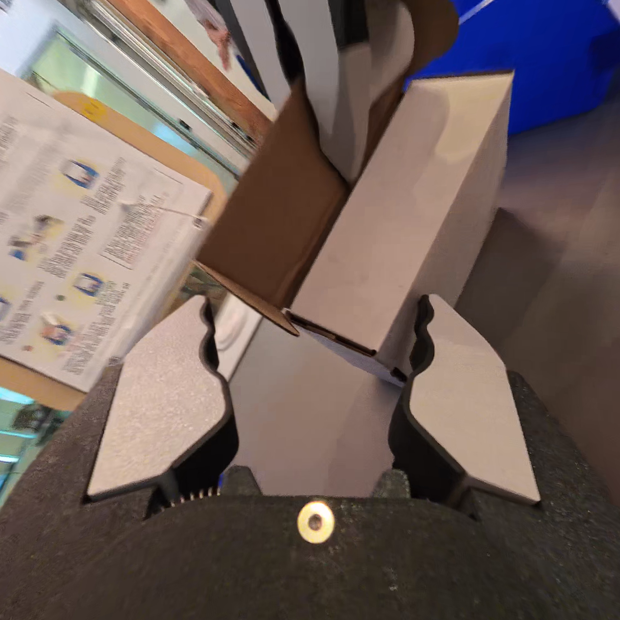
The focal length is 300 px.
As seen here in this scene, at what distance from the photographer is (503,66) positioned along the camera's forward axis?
0.202 metres

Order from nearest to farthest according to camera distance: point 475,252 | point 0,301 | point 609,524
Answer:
point 609,524 < point 475,252 < point 0,301

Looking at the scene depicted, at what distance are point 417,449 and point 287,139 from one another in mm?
131

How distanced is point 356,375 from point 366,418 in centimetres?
3.9

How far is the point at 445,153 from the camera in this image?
141 mm

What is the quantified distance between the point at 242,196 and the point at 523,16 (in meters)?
0.201

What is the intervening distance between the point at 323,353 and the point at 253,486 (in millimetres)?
244

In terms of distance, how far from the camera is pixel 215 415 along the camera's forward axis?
2.83 inches

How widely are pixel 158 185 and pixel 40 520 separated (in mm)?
408

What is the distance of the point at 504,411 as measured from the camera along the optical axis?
7.2cm

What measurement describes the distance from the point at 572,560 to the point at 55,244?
0.468 metres

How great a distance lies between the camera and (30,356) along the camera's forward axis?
0.342m

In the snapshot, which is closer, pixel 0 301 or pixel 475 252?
pixel 475 252

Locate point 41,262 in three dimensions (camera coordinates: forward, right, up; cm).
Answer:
(35.1, -30.2, 5.3)

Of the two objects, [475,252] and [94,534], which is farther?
[475,252]

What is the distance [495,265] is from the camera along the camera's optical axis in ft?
0.670

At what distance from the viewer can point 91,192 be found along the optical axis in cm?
36.7

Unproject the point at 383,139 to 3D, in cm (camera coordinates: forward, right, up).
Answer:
(15.9, 4.0, 9.1)

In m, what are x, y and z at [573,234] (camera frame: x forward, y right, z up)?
(0.175, 0.159, 0.045)

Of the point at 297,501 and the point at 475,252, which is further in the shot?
the point at 475,252

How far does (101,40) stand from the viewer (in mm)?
3208

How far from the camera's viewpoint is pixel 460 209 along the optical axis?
142 mm

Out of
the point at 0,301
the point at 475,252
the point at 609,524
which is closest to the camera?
the point at 609,524
